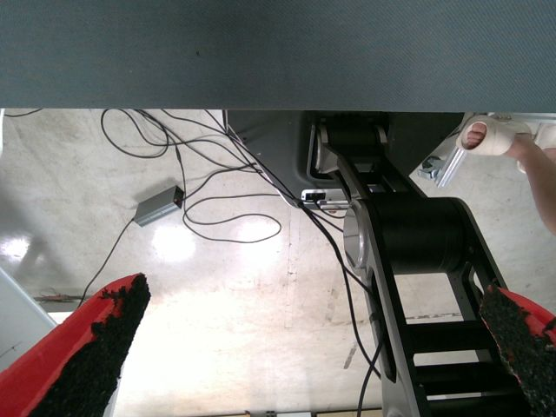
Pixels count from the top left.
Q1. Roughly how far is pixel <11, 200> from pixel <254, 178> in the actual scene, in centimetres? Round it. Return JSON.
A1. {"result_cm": 108}

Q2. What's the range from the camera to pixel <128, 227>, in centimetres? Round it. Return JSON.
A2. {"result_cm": 142}

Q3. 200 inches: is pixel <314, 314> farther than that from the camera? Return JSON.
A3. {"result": false}

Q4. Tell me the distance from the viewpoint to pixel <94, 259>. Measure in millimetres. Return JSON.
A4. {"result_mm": 1740}

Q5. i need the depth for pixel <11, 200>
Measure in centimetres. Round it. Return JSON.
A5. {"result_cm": 144}

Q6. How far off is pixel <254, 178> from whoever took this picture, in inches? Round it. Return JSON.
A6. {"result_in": 50}

